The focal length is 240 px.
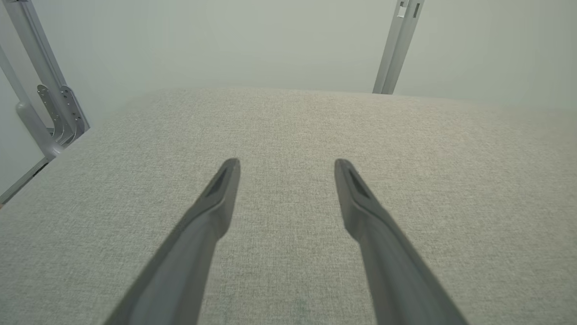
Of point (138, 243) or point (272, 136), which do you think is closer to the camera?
point (138, 243)

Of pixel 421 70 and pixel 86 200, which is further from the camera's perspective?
pixel 421 70

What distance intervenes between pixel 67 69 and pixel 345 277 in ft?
3.06

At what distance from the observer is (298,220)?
0.680ft

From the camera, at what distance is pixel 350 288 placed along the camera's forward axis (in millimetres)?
171

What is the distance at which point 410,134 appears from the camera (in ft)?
1.04

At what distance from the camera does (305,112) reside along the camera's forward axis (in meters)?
0.35

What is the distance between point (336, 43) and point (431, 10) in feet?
0.88

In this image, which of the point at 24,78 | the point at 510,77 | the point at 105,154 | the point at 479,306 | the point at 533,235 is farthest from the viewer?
the point at 510,77

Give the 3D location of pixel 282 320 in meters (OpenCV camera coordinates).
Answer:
(-0.003, 0.102, 0.156)

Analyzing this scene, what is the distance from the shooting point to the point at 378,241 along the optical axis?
0.232ft

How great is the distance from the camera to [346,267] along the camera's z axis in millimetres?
182

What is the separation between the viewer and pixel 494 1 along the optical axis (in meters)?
0.61

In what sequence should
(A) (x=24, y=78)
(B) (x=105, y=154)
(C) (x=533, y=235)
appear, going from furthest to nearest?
(A) (x=24, y=78), (B) (x=105, y=154), (C) (x=533, y=235)

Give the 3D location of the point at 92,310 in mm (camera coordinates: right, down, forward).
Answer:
(-130, 99, 150)

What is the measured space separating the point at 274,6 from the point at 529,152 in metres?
0.60

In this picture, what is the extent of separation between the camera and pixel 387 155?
0.28 meters

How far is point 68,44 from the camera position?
0.62 m

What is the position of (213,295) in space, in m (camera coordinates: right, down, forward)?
(-0.051, 0.091, 0.162)

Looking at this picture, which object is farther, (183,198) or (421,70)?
(421,70)

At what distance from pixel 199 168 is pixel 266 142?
3.30 inches

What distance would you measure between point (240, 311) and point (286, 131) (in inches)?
8.26
